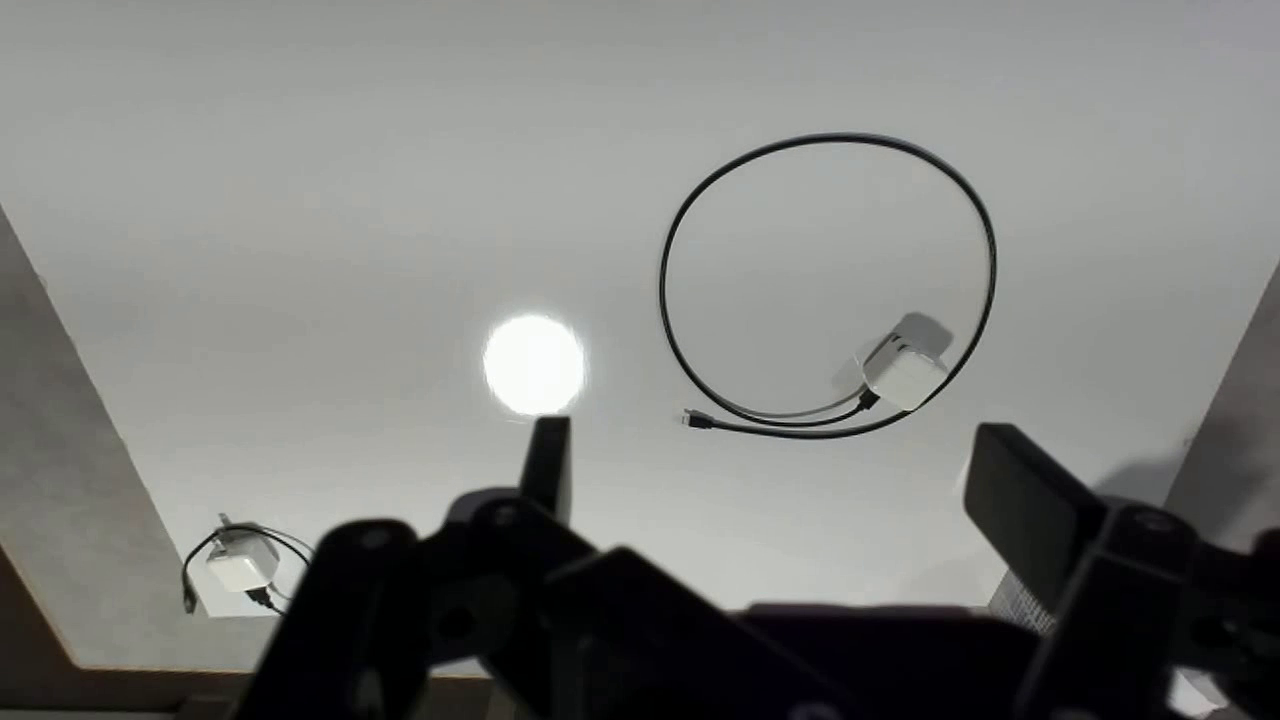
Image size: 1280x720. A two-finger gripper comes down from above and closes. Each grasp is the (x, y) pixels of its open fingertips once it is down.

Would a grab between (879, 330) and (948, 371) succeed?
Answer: Yes

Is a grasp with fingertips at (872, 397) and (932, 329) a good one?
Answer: Yes

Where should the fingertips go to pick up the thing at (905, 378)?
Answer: [[849, 393], [957, 338]]

